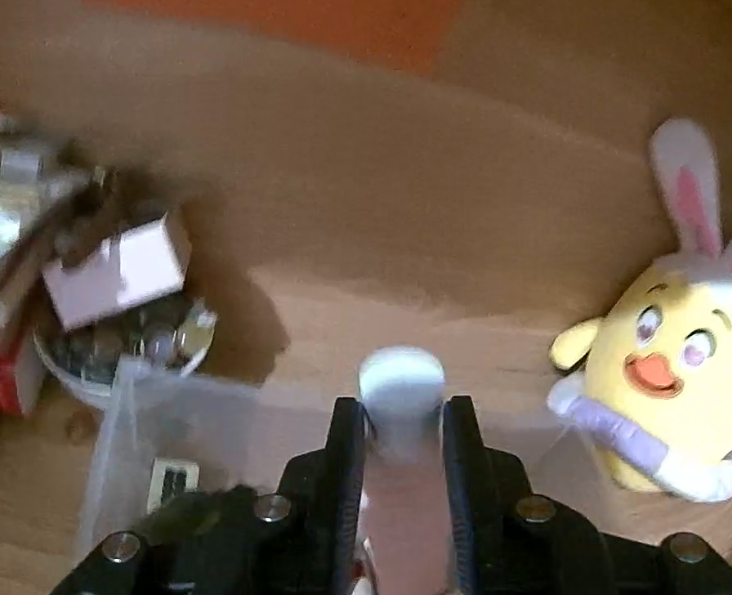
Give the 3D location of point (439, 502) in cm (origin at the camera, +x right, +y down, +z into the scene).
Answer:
(1.9, 5.6, 12.7)

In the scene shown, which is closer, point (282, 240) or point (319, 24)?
point (319, 24)

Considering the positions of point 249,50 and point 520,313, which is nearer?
point 249,50

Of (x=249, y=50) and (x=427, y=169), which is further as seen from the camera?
(x=427, y=169)

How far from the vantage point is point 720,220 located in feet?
1.072

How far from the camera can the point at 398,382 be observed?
0.122 meters

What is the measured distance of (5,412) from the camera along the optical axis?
9.40 inches

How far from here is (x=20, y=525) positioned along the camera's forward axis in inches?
7.66

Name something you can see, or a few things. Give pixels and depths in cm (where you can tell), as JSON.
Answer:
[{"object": "white cap", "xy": [402, 383], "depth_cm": 12.2}, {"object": "clear plastic bin", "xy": [113, 454]}]

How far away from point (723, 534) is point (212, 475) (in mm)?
408

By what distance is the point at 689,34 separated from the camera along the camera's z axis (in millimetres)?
258

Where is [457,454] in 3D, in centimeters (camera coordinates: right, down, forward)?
(1.8, 3.2, 9.6)

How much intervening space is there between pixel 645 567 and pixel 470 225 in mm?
284

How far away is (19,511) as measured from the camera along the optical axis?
20.0 cm

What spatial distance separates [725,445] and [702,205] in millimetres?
175

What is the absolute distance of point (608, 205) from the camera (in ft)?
1.108

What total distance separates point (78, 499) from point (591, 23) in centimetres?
40.2

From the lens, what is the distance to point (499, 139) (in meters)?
0.297
